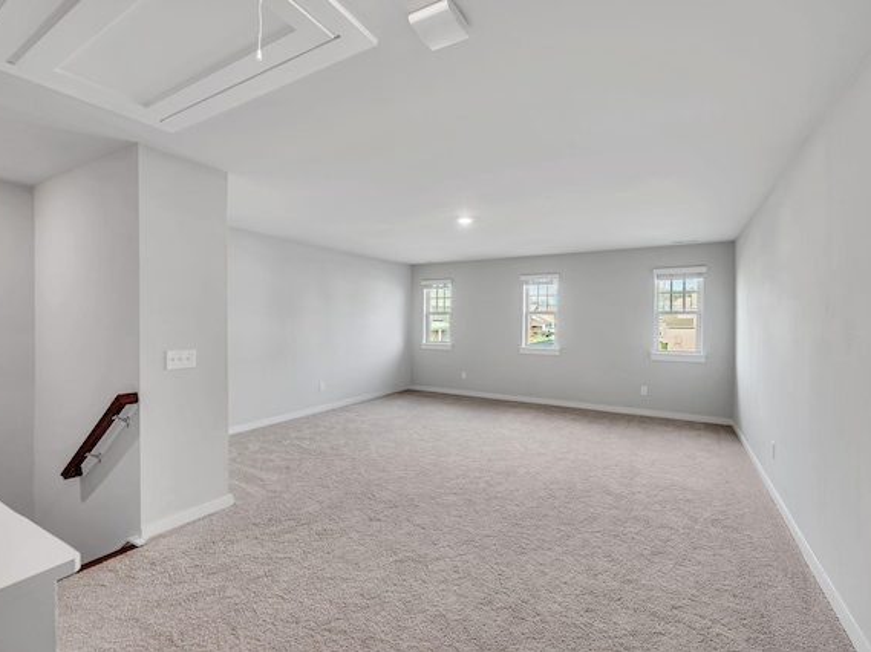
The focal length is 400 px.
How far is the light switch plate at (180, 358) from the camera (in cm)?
266.8
